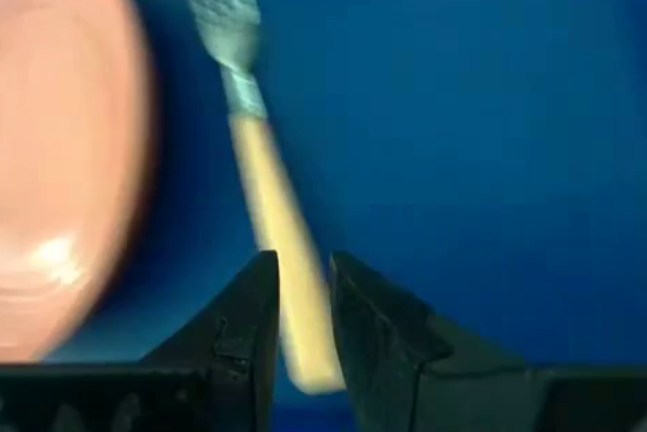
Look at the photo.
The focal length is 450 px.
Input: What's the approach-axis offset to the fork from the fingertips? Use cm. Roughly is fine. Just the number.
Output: 6
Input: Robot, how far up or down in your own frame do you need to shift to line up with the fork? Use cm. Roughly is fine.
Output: down: 4
